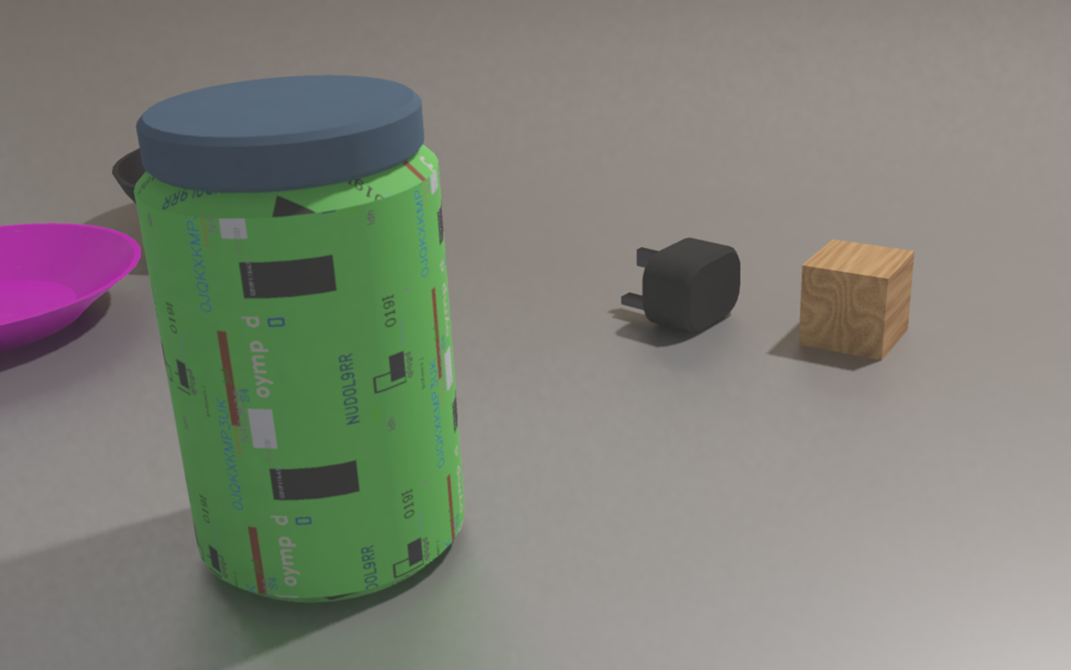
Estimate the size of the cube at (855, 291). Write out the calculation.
Physical span ≈ 4.9 cm
Opposite edges: (846, 353), (862, 244)
Apparent span = √((862 - 846)² + (353 - 244)²) = 110 px
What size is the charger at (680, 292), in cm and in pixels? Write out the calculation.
Physical span ≈ 4.2 cm
Opposite edges: (671, 327), (695, 239)
Apparent span = √((695 - 671)² + (327 - 239)²) = 91 px
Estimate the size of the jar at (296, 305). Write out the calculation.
Physical span ≈ 15.7 cm
Opposite edges: (277, 77), (321, 601)
Apparent span = √((321 - 277)² + (601 - 77)²) = 526 px
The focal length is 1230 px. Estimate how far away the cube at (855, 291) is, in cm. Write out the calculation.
Distance from the camera = focal length · physical span / apparent span = 1230 · 4.9 / 110 = 54.8 cm
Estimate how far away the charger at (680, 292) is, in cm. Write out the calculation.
Distance from the camera = focal length · physical span / apparent span = 1230 · 4.2 / 91 = 56.8 cm
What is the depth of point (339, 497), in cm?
35.1
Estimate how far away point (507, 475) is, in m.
0.44
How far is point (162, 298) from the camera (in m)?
0.34
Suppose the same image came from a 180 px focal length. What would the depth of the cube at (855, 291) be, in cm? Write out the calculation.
Distance from the camera = focal length · physical span / apparent span = 180 · 4.9 / 110 = 8.0 cm
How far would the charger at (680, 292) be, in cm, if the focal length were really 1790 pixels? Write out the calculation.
Distance from the camera = focal length · physical span / apparent span = 1790 · 4.2 / 91 = 82.6 cm
